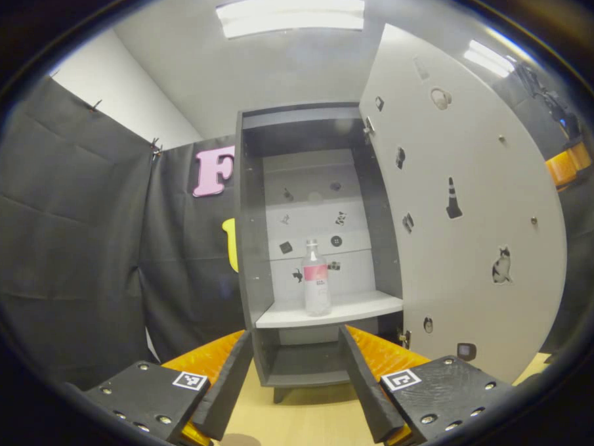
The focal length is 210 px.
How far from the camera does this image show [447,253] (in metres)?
0.25

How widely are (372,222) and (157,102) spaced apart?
263.0 cm

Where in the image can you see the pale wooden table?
(302, 425)

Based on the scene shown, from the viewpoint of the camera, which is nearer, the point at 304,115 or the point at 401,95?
the point at 401,95

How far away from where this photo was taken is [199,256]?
91.3 centimetres

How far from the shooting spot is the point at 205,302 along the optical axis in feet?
2.81

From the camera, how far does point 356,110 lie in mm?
555

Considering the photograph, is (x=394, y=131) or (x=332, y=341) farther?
(x=332, y=341)

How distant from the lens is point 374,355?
0.10m

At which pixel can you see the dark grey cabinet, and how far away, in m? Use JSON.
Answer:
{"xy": [247, 248], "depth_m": 0.479}

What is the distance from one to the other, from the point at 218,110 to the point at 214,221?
2.26 metres

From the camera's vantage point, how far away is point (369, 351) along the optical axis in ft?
0.33

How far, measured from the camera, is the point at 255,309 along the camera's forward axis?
1.469 ft

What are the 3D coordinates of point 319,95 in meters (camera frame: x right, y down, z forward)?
(0.288, -1.802, 2.162)

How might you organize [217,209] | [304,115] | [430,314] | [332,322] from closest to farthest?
[430,314]
[332,322]
[304,115]
[217,209]

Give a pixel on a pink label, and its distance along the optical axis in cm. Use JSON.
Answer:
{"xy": [315, 272], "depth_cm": 46.2}

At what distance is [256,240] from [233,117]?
2678 mm

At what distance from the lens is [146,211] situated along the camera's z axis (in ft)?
3.24

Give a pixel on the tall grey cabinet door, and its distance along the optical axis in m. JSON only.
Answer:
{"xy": [467, 209], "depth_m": 0.197}

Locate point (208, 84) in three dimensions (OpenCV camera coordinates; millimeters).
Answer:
(-1059, -1895, 1831)

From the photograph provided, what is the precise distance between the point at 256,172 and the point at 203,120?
2571mm
